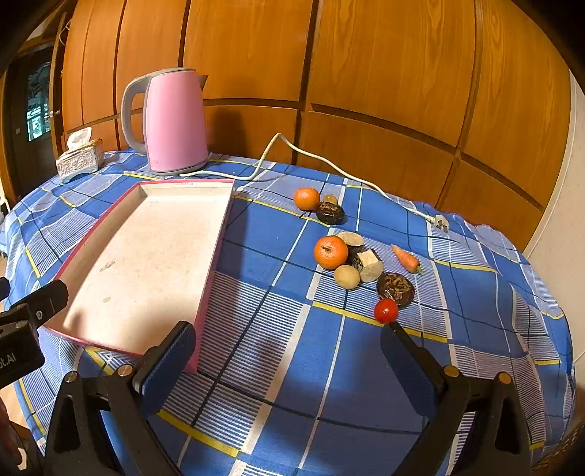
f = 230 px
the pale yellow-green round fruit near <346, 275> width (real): 3.0cm
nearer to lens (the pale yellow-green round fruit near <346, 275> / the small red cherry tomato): the small red cherry tomato
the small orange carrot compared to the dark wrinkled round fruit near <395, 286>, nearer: the dark wrinkled round fruit
